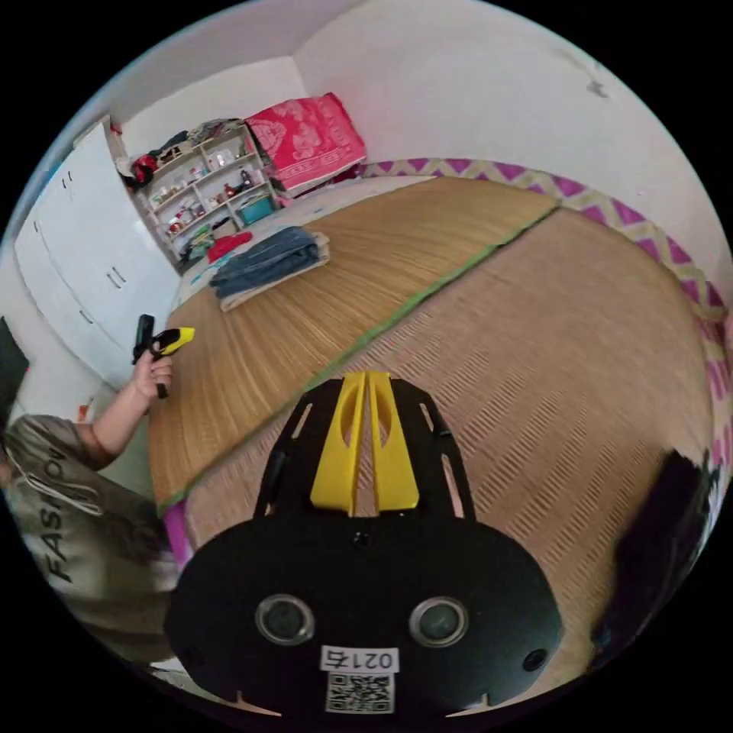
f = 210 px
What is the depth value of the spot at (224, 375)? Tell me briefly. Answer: 41.4 cm from the camera.
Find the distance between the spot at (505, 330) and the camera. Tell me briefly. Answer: About 33.5 cm.
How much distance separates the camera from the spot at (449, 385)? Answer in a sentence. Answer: That's 30.0 cm.
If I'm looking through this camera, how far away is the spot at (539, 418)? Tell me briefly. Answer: 23.9 cm or so.
